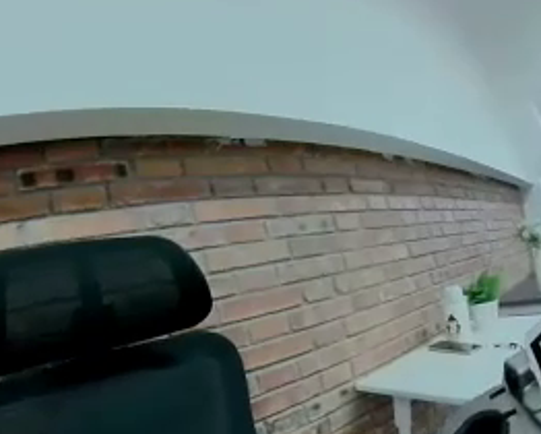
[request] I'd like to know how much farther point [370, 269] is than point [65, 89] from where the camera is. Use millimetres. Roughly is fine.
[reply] 501mm
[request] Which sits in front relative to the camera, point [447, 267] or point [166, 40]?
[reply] point [166, 40]
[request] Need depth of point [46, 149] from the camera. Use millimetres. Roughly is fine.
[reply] 607mm
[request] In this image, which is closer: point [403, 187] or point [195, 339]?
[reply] point [195, 339]
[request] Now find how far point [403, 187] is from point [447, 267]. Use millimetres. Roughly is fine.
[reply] 393mm
